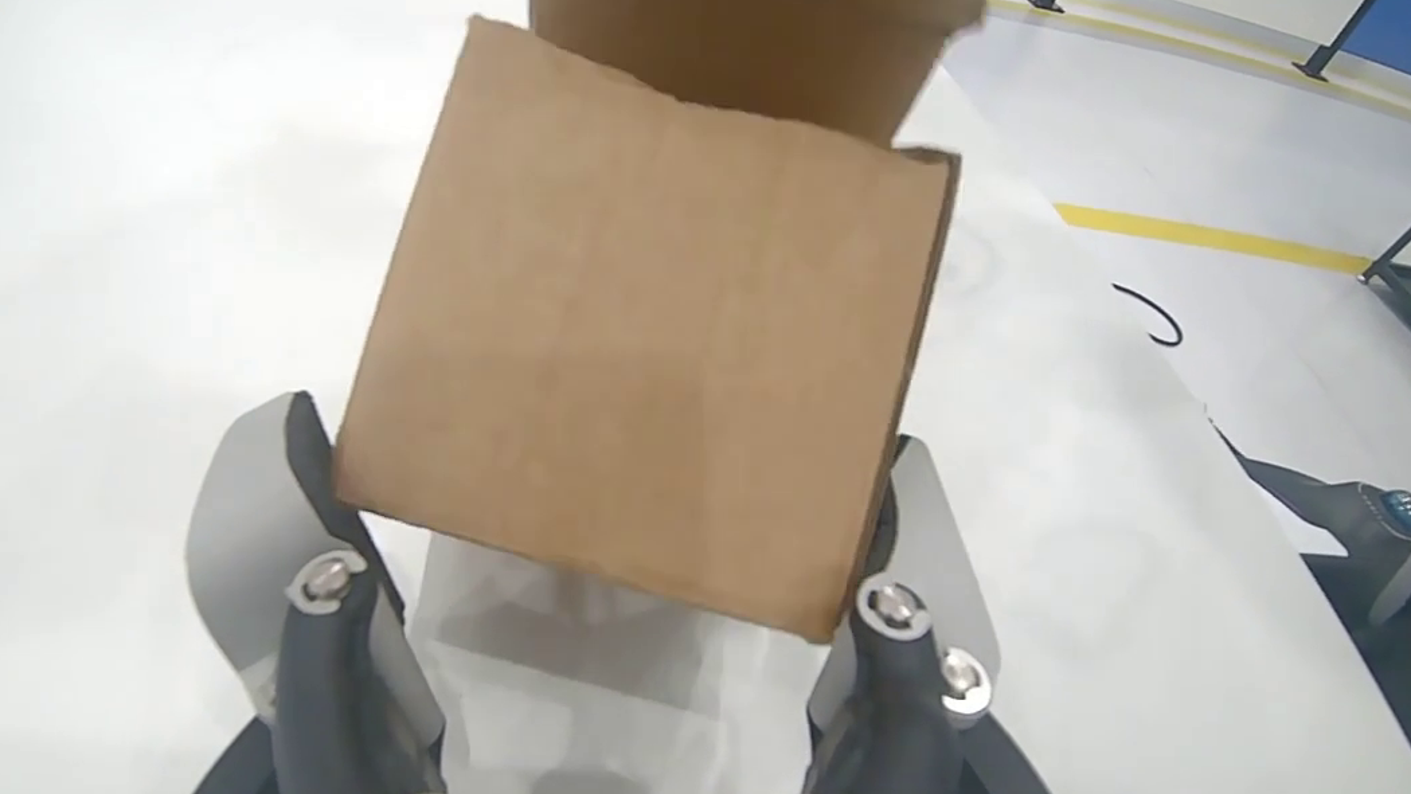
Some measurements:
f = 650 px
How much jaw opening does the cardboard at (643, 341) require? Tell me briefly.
About 8.3 cm across.
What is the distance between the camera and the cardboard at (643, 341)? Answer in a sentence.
That's 10.0 cm.
